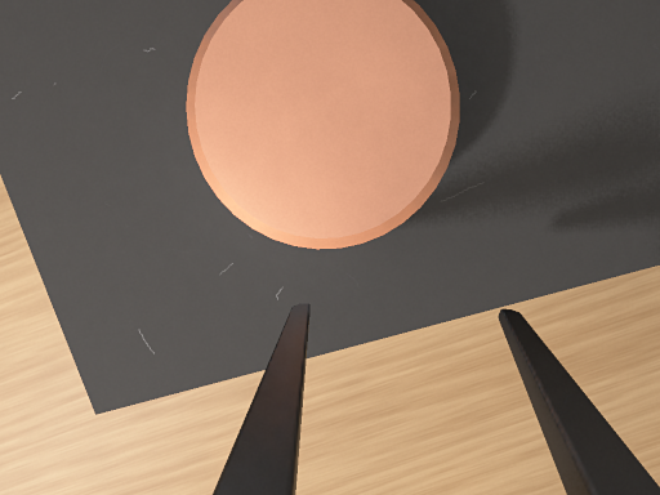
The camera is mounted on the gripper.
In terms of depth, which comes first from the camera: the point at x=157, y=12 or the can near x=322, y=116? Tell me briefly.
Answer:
The can near x=322, y=116, I think.
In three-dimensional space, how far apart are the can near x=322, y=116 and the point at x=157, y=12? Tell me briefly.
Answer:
Around 3.3 inches.
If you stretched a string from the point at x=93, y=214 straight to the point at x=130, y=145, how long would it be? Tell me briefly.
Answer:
Somewhere around 1.3 inches.
